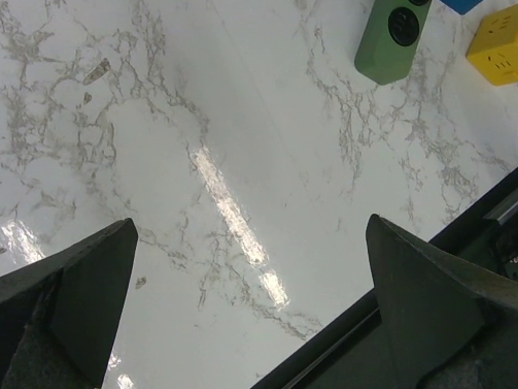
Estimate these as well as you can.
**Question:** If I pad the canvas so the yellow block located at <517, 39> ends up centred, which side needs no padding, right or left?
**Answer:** left

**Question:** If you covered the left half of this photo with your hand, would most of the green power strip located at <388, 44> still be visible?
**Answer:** yes

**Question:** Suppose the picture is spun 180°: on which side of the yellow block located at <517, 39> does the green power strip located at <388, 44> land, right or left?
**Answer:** right

